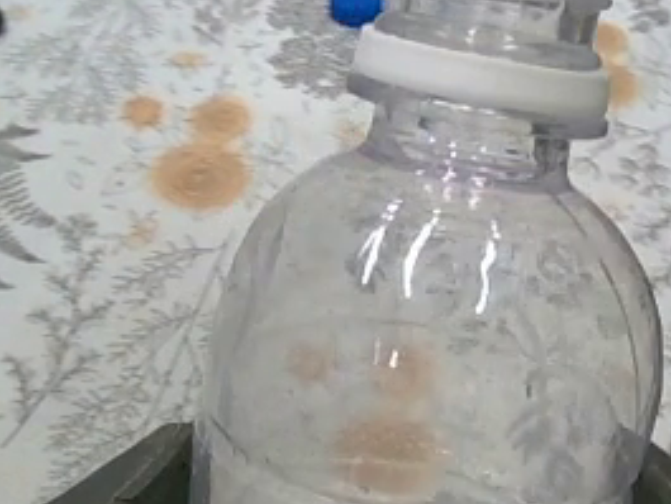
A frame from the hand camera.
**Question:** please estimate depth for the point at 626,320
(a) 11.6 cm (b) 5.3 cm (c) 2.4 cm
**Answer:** (a) 11.6 cm

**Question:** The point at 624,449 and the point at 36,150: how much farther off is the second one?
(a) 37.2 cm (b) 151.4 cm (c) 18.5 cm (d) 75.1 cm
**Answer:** (a) 37.2 cm

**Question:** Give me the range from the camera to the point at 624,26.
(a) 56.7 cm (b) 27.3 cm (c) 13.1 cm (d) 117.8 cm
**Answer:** (a) 56.7 cm

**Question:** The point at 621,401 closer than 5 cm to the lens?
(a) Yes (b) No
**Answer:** (b) No

